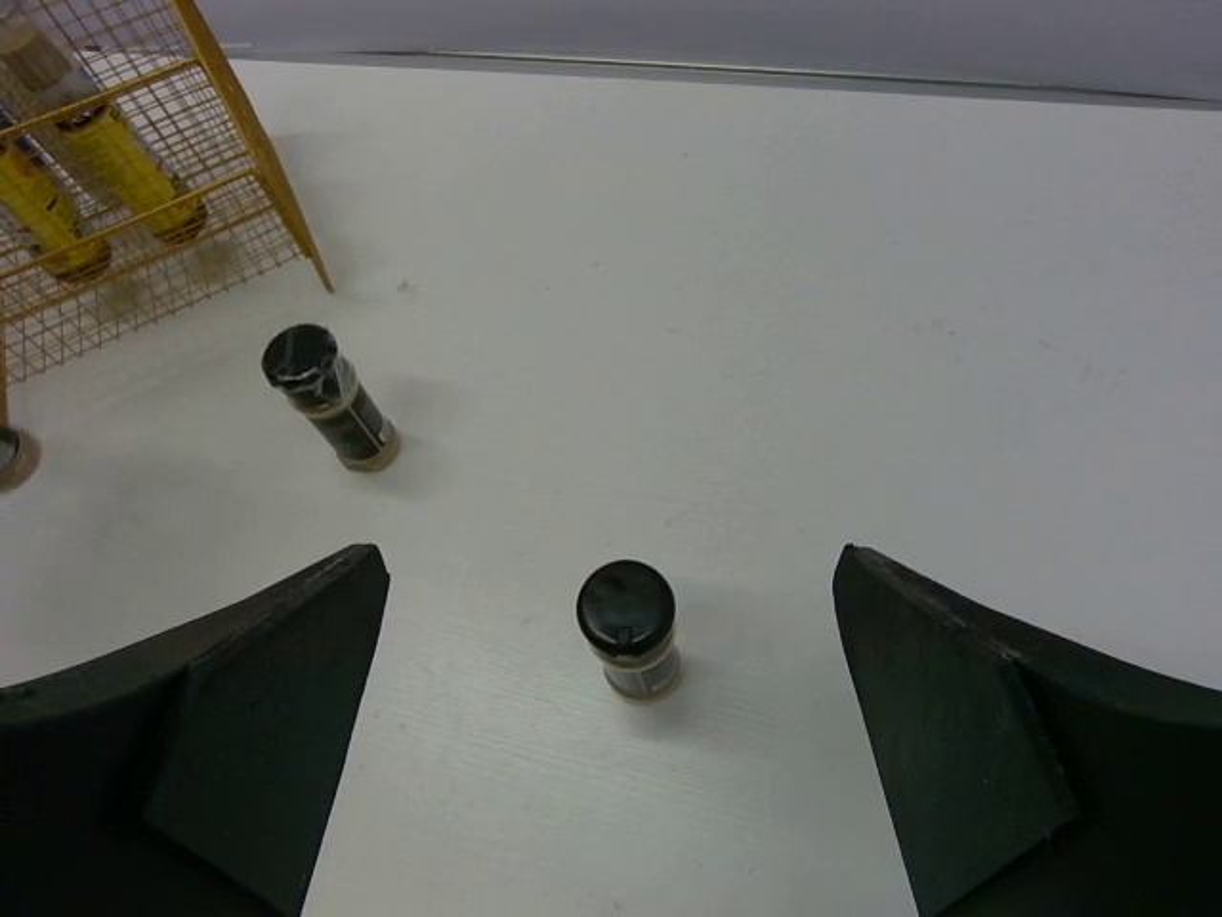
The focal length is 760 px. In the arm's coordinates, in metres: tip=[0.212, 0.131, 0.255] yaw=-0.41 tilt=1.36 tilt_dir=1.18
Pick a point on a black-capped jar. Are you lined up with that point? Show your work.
Black-capped jar: at (625, 600)
Where the gripper would land if it went straight down: (665, 750)
Gap right in the picture ~ -0.011 m
Gap up in the picture ~ 0.044 m
Picture right, in the arm's axes = (cos(yaw), sin(yaw)) = (cos(-0.41), sin(-0.41)) = (0.917, -0.399)
Picture up, in the arm's axes = (-sin(yaw), cos(yaw)) = (0.399, 0.917)
Move = gap right * picture right + gap up * picture up = -0.011 * (0.917, -0.399) + 0.044 * (0.399, 0.917) = (0.007, 0.045) m
Target = tip + move = (0.212, 0.131) + (0.007, 0.045) = (0.219, 0.176) m
Length of the move = sqrt(0.007**2 + 0.045**2) = 0.046 m
Lined up (within 0.02 m)? 0.046 >= 0.02, so no
